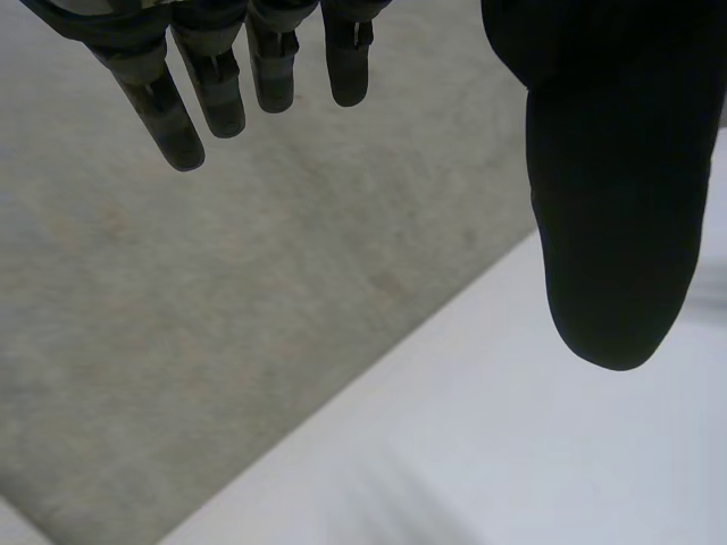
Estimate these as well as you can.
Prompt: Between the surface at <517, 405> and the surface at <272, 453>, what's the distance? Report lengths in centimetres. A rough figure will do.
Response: 39

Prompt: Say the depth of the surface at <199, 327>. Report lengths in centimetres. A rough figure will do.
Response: 66

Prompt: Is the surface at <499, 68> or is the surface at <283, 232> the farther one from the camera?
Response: surface at <499, 68>

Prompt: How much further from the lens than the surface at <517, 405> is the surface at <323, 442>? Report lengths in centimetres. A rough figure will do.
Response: 15

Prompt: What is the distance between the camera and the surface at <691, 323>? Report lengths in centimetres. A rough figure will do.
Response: 46

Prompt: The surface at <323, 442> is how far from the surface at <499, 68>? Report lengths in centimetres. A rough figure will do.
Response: 71

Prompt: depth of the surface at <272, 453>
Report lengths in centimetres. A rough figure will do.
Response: 69

